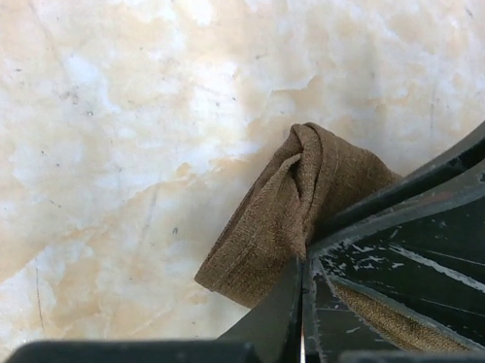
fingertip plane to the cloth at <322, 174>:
4 cm.
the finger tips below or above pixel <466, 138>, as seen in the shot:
Below.
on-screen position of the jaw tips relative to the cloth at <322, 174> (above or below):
Below.
